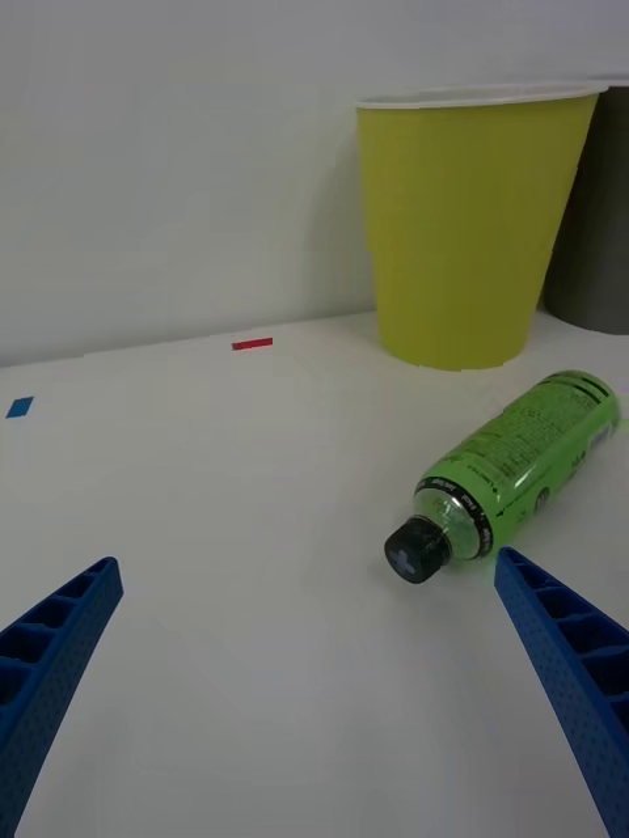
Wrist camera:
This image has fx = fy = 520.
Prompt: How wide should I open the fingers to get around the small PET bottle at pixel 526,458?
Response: Roughly 57 mm.

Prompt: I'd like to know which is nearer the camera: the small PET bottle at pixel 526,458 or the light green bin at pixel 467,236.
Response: The small PET bottle.

